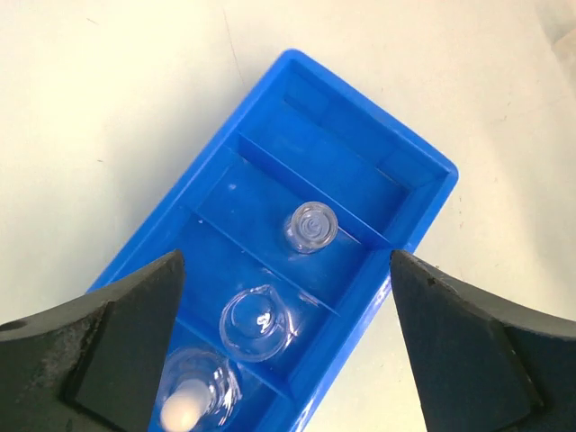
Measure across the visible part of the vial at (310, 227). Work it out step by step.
Physical span ~ 4.0 cm
Edges: (294, 211), (328, 244)
Apparent span = sqrt((328 - 294)**2 + (244 - 211)**2) = 47 px
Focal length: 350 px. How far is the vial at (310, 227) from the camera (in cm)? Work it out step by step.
Depth = focal length * physical span / apparent span = 350 * 4.0 / 47 = 29.8 cm
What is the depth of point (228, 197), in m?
0.37
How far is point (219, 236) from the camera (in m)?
0.36
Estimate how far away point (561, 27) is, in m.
0.47
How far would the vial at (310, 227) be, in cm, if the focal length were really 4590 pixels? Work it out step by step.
Depth = focal length * physical span / apparent span = 4590 * 4.0 / 47 = 390.6 cm
